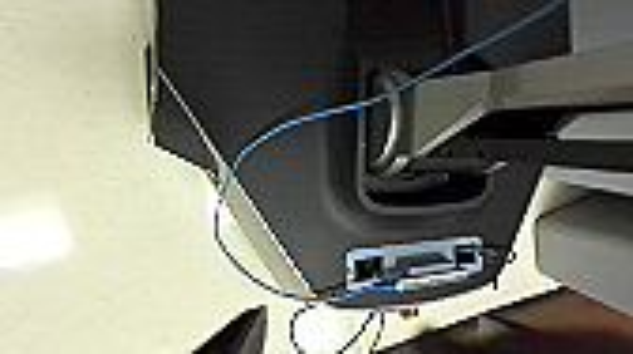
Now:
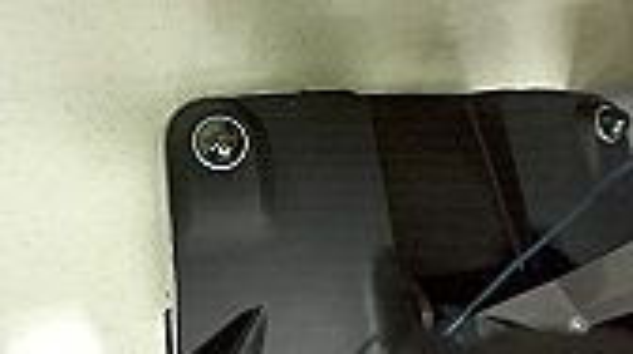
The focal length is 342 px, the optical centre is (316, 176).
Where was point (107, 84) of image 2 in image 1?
out of view
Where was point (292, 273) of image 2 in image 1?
[257, 29]
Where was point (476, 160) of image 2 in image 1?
out of view
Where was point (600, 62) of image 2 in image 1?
out of view
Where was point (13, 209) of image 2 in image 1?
out of view
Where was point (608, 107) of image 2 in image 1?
out of view
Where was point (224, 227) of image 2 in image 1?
out of view
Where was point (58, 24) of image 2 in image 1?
out of view
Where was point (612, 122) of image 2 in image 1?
out of view
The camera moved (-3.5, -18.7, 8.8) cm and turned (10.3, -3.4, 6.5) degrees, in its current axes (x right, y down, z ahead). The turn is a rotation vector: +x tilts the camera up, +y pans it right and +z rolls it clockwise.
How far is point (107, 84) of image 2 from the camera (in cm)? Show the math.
Match in image 1: out of view, so can't triangulate
Estimated depth ≈ 59.5 cm
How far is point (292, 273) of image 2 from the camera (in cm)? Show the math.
Match in image 1: (257, 29)
Lens distortion: small
Without the rotation = (257, 29) rotated by (-10.3, 3.4, -6.5) degrees = (269, 104)
Parallax in y = 104 - 273 = -169 px
Pixels from centre = 104 - 176 = -72 px
Depth = (focal length · move down - pixels from centre · move ahead) / parallax = (342 · (-18.7) - (-72) · 8.8) / (-169) = (-6395.4 - (-633.6)) / (-169) = -5761.8 / (-169) = 34.1 cm
